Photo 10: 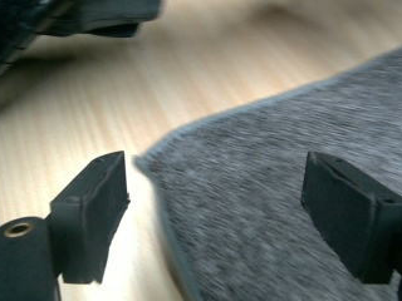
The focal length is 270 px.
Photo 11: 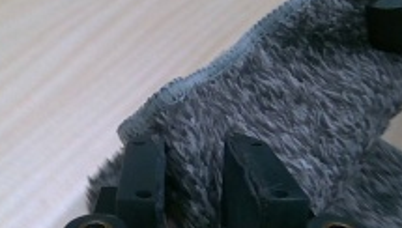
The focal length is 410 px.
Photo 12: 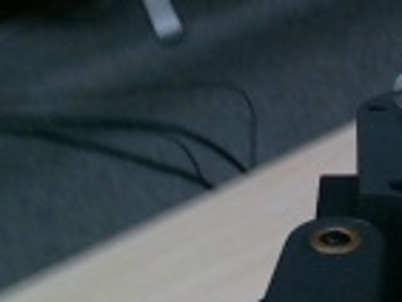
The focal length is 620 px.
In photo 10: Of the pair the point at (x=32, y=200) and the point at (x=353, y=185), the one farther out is the point at (x=32, y=200).
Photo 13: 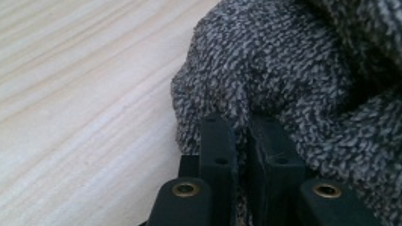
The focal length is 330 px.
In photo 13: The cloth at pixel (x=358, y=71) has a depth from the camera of 9 centimetres.
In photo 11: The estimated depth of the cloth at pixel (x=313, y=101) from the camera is 13 centimetres.
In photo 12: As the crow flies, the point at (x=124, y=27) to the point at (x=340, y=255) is 181 centimetres.
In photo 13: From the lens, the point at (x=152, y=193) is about 12 centimetres away.
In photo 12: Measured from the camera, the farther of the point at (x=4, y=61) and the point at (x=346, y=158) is the point at (x=4, y=61).
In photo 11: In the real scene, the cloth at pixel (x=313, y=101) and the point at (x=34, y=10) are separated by 19 centimetres, point to point.
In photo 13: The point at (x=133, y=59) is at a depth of 16 centimetres.
